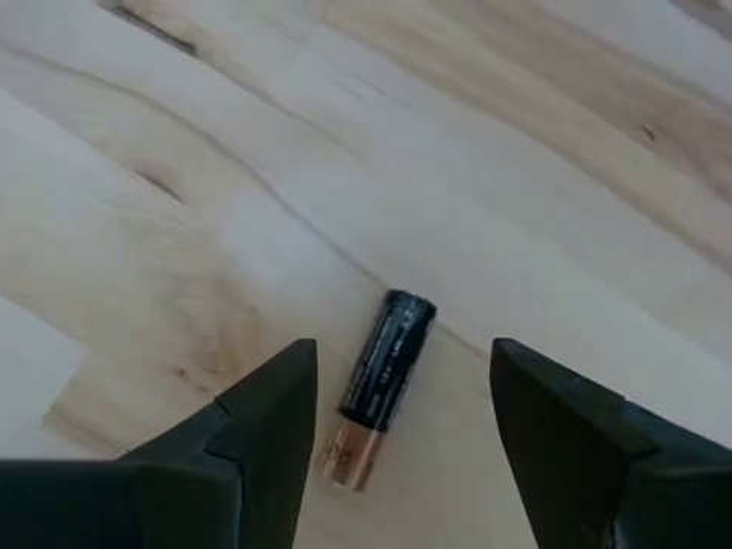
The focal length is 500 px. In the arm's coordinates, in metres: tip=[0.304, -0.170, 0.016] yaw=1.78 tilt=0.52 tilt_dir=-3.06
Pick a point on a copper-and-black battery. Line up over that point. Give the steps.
Copper-and-black battery: at (391, 351)
Where the gripper would land: (395, 360)
Gap right in the image ≈ -0.001 m
Gap up in the image ≈ 0.002 m
Image right, in the arm's axes = (cos(yaw), sin(yaw)) = (cos(1.78), sin(1.78)) = (-0.208, 0.978)
Image up, in the arm's axes = (-sin(yaw), cos(yaw)) = (-0.978, -0.208)
Move = gap right · image right + gap up · image up = -0.001 · (-0.208, 0.978) + 0.002 · (-0.978, -0.208) = (-0.002, -0.001) m
Target = tip + move = (0.304, -0.170) + (-0.002, -0.001) = (0.302, -0.171) m
Distance to move = √((-0.002)² + (-0.001)²) = 0.002 m
Lined up before the move (within 0.02 m)? 0.002 < 0.02, so yes
